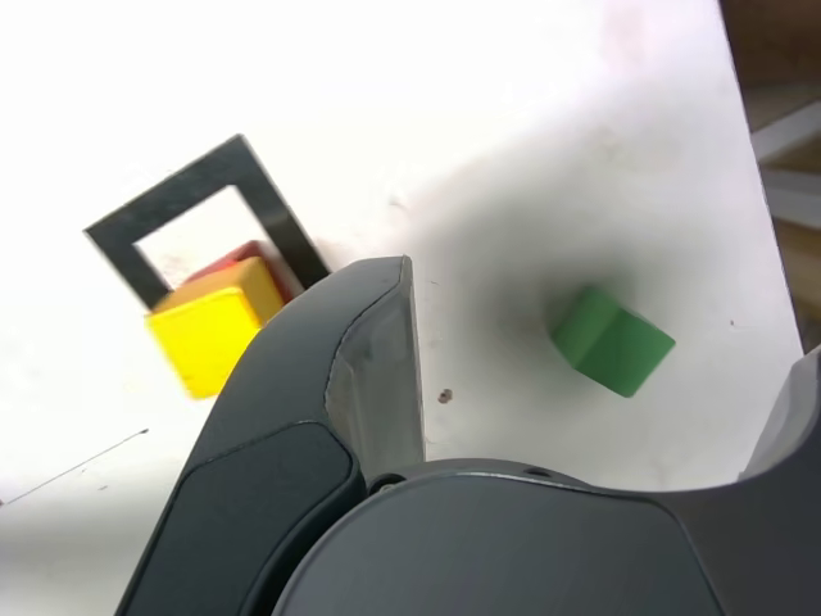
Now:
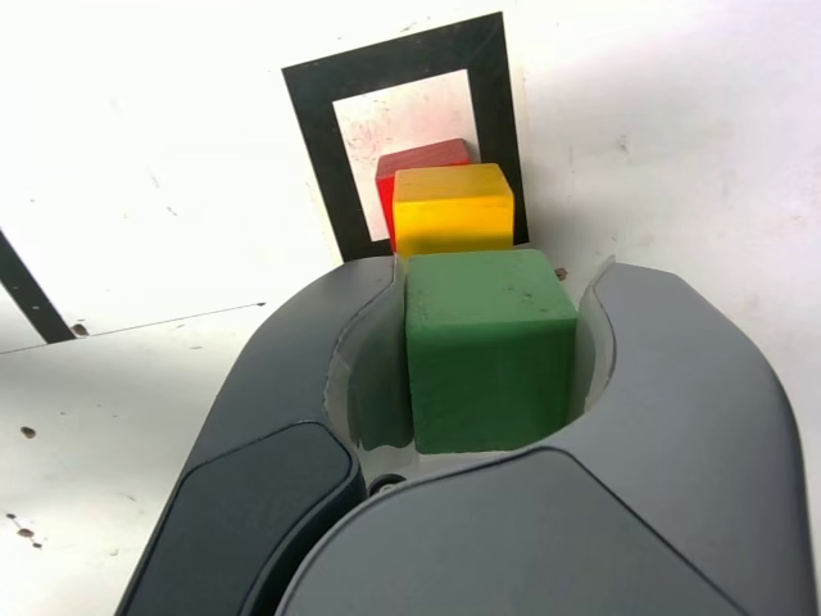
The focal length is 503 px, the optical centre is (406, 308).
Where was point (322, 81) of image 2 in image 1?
[120, 230]
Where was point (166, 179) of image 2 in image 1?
[23, 347]
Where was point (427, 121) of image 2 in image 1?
[219, 235]
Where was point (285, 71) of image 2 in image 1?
[88, 231]
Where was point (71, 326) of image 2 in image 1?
out of view
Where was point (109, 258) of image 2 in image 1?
out of view
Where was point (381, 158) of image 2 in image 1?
[190, 276]
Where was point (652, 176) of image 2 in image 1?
[433, 219]
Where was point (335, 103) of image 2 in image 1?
[138, 243]
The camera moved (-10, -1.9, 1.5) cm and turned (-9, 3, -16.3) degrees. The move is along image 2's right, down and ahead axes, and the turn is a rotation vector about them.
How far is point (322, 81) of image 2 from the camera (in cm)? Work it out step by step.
Match in image 1: (120, 230)
Lens distortion: small
Corrected for the turn = (120, 230) rotated by (9, -3, 16.3) degrees = (117, 54)
Shift in x = 117 - 322 = -205 px
Pixels from centre = 117 - 406 = -289 px
Depth = (focal length * move right - pixels from centre * move ahead) / shift = (503 * (-10) - (-289) * 1.5) / (-205) = (-5030 - (-433.5)) / (-205) = -4596.5 / (-205) = 22.4 cm
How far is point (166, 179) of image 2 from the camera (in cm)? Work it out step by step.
Match in image 1: (23, 347)
Lens distortion: small
Corrected for the turn = (23, 347) rotated by (9, -3, 16.3) degrees = (-11, 149)
Shift in x = -11 - 166 = -177 px
Pixels from centre = -11 - 406 = -417 px
Depth = (focal length * move right - pixels from centre * move ahead) / shift = (503 * (-10) - (-417) * 1.5) / (-177) = (-5030 - (-625.5)) / (-177) = -4404.5 / (-177) = 24.9 cm
